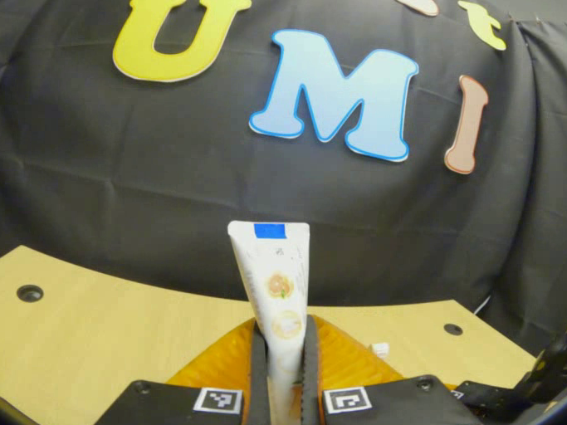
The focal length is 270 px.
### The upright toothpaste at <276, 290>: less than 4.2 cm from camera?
no

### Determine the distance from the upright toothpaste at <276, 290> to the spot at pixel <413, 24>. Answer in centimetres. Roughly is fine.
92 cm

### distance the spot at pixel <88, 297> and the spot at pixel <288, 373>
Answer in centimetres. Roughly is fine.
48 cm

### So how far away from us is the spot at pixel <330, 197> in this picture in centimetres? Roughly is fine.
64 cm

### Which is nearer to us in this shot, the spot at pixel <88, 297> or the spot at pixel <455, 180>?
the spot at pixel <88, 297>

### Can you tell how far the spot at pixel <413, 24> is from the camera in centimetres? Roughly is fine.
55 cm

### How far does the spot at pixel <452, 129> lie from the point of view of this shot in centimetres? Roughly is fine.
64 cm

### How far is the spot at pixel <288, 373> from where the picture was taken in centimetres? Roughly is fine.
10 cm

